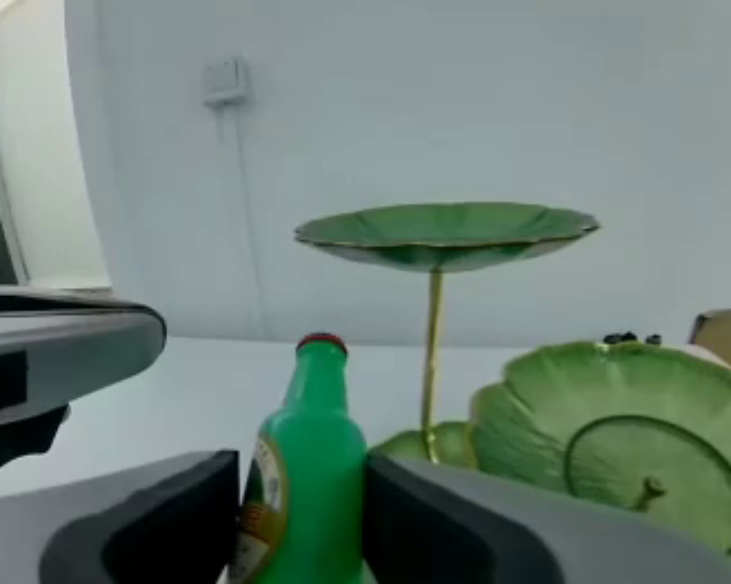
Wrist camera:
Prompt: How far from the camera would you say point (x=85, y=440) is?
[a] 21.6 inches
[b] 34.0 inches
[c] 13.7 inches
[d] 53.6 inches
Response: [c] 13.7 inches

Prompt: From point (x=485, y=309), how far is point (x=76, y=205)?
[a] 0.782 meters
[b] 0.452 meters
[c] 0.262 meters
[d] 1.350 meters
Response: [d] 1.350 meters

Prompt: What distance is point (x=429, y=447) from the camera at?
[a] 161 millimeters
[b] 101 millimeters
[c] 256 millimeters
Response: [c] 256 millimeters

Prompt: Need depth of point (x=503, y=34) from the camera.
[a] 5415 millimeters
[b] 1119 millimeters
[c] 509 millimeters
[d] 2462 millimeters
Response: [c] 509 millimeters

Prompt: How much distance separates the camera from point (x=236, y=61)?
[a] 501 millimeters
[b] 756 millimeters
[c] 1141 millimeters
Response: [a] 501 millimeters

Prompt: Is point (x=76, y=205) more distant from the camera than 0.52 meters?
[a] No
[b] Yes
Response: [b] Yes

